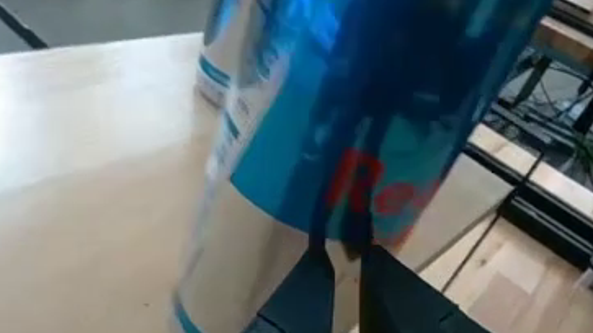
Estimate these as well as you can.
Checking point column 378, row 315 against point column 476, row 103, the farther from the camera turns out to be point column 476, row 103.
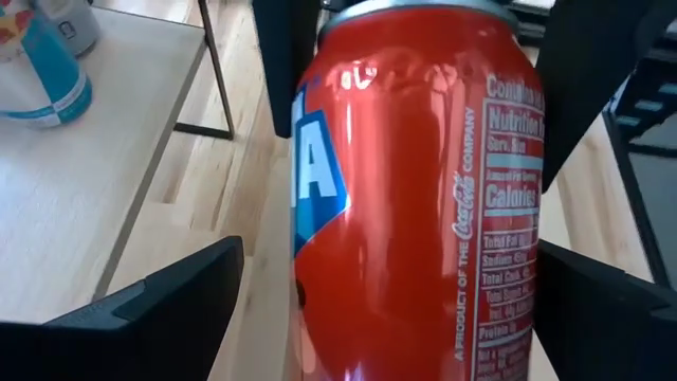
Checking point column 414, row 332 against point column 221, row 291, the farther from the camera turns out to be point column 221, row 291.
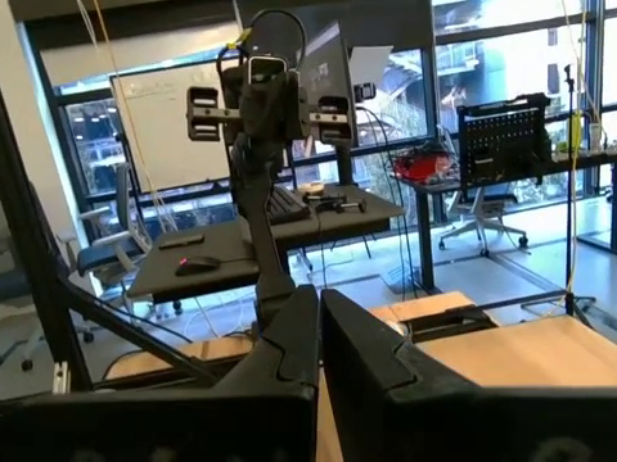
Checking point column 582, row 381 against point column 473, row 170, the farther from the camera turns out to be point column 473, row 170.
